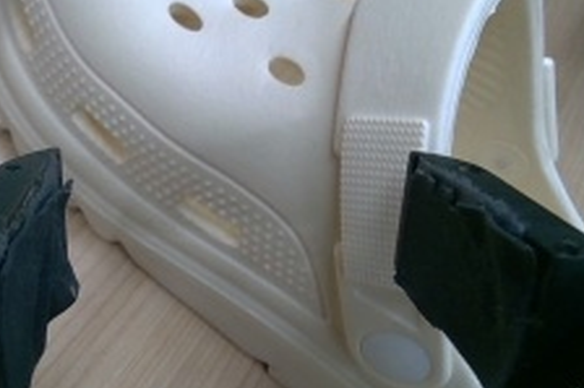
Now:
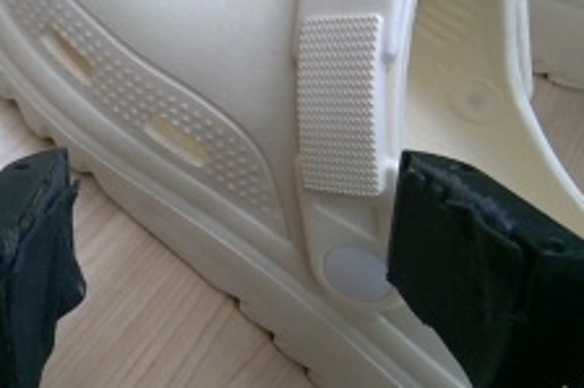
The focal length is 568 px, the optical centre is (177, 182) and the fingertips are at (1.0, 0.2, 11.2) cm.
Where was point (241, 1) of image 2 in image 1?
[279, 91]
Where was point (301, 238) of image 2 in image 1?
[336, 317]
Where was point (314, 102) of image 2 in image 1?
[357, 200]
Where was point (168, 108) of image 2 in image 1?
[203, 191]
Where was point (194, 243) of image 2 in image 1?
[224, 313]
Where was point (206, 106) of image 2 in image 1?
[243, 192]
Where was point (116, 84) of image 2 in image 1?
[149, 166]
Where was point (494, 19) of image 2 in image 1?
[521, 90]
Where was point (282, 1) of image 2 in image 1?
[322, 92]
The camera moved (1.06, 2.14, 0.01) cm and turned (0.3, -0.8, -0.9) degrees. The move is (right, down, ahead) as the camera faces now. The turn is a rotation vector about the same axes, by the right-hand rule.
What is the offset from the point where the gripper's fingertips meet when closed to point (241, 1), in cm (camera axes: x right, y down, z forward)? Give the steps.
In image 1: (279, 91)
Lens distortion: small
Without the rotation = (279, 91) rotated by (-0.3, 0.8, 0.9) degrees = (289, 95)
Shift in y = 95 - 1 = 94 px
Pixels from centre = 95 - 182 = -87 px
Depth = (focal length · move down - pixels from centre · move ahead) / shift = (568 · 2.14 - (-87) · 0.01) / 94 = (1215.52 - (-0.87)) / 94 = 1216.39 / 94 = 12.9 cm
Right of the camera = (x - centre x) · depth / focal length = (241 - 177) · 12.9 / 568 = 1.5 cm
Down from the camera = (y - centre y) · depth / focal length = (1 - 182) · 12.9 / 568 = -4.1 cm
From the fingertips = (right, down, depth) - fingertips = (1.5, -4.1, 12.9) - (1.0, 0.2, 11.2) = (0.5, -4.3, 1.7) cm
Between the fingers? no
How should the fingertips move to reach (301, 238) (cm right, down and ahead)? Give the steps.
In image 1: (336, 317)
Lens distortion: small
Without the rotation = (336, 317) rotated by (-0.3, 0.8, 0.9) degrees = (343, 323)
Shift in y = 323 - 238 = 85 px
Pixels from centre = 323 - 182 = 141 px
Depth = (focal length · move down - pixels from centre · move ahead) / shift = (568 · 2.14 - 141 · 0.01) / 85 = (1215.52 - 1.41) / 85 = 1214.11 / 85 = 14.3 cm
Right of the camera = (x - centre x) · depth / focal length = (301 - 177) · 14.3 / 568 = 3.1 cm
Down from the camera = (y - centre y) · depth / focal length = (238 - 182) · 14.3 / 568 = 1.4 cm
From the fingertips = (right, down, depth) - fingertips = (3.1, 1.4, 14.3) - (1.0, 0.2, 11.2) = (2.1, 1.2, 3.1) cm
Between the fingers? no
